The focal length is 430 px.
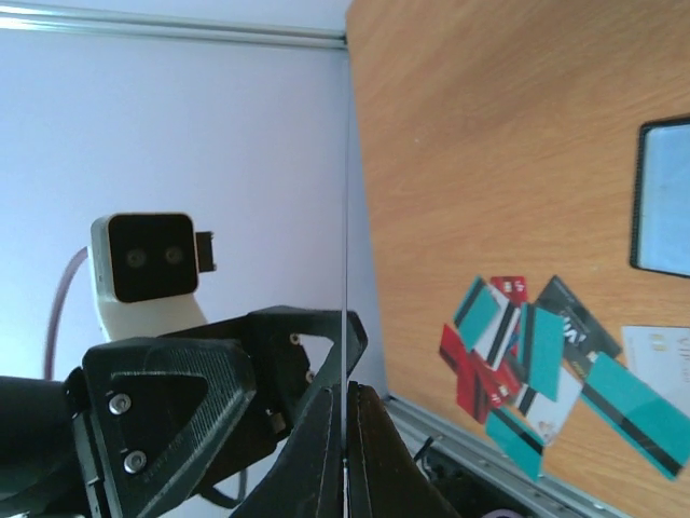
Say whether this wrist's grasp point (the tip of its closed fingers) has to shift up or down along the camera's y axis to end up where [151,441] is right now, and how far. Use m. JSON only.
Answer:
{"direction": "down", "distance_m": 0.034}

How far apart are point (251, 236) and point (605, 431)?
0.602 meters

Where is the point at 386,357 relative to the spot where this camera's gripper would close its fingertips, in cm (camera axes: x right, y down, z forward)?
(7.9, 14.9, 66.6)

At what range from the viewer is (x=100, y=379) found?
0.512ft

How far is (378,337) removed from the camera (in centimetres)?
83.5

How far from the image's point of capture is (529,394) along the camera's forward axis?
431mm

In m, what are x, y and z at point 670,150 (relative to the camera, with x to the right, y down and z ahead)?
(0.216, -0.069, 0.276)

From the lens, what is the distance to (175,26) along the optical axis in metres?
0.741

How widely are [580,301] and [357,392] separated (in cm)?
34.4

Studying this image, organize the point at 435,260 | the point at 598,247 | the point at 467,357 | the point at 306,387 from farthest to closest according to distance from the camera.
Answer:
the point at 435,260, the point at 467,357, the point at 598,247, the point at 306,387

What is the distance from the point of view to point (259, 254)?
77.8cm

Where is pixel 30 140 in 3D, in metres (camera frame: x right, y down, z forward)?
(-0.492, -0.182, 0.663)

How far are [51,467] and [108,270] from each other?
0.357 feet

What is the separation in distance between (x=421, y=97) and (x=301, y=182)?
1.029 feet

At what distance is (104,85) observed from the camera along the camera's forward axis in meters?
0.709

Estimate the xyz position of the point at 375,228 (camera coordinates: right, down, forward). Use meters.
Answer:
(0.060, -0.049, 0.755)

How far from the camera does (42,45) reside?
0.679 m

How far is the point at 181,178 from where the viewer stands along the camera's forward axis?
743mm

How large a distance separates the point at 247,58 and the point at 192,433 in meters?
0.799

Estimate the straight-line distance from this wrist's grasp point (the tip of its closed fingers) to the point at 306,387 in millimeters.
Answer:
114

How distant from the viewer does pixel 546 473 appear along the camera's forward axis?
0.419 meters

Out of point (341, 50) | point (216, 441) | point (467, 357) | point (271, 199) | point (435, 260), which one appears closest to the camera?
point (216, 441)

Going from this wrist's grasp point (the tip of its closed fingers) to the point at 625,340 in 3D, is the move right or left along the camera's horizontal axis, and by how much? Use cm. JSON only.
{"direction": "right", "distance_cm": 22.0}

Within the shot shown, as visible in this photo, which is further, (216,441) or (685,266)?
(685,266)

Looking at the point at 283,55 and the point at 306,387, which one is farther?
the point at 283,55

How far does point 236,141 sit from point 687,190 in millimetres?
680

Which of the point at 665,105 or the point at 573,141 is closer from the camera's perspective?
the point at 665,105
